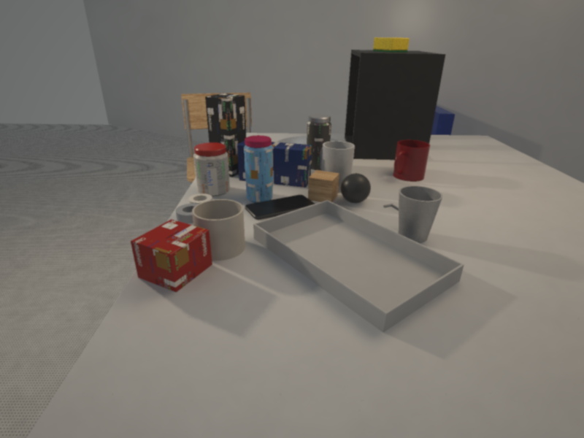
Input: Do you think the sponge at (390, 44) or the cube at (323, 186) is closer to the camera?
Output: Between the sponge at (390, 44) and the cube at (323, 186), the one that comes first in depth is the cube.
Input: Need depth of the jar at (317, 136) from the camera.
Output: The depth of the jar at (317, 136) is 1.023 metres.
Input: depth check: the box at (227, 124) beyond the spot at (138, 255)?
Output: yes
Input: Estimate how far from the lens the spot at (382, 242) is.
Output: The camera is separated from the spot at (382, 242) by 0.692 metres.
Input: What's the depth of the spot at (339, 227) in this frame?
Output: In camera coordinates, the spot at (339, 227) has a depth of 0.745 metres.
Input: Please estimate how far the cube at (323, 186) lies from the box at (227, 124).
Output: The direct distance between the cube at (323, 186) and the box at (227, 124) works out to 0.307 metres.
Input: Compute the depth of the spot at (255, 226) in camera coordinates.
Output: The distance from the camera to the spot at (255, 226) is 0.686 metres.
